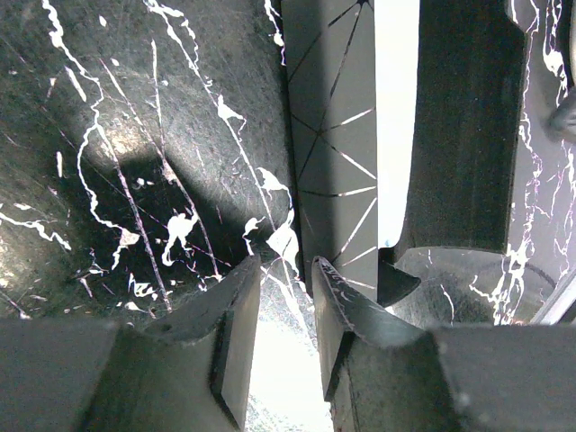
whether the spot at pixel (214, 55) is farther from the viewer than the spot at pixel (43, 385)
(Y/N)

Y.

Can you tell how far the spot at pixel (12, 160) is from the camera in inches?

Around 3.9 inches.

So how much further back is the spot at pixel (472, 312) than the spot at pixel (134, 24), then in inches?

Around 6.5 inches.

How far from the camera would you say the spot at pixel (283, 323) is in inches?

Around 6.7 inches.

Check: the spot at pixel (217, 262) nearer than 4 inches to camera? (Y/N)

N.

How far is the spot at pixel (214, 55) to the spot at pixel (12, 160) in inches?

Around 2.8 inches.

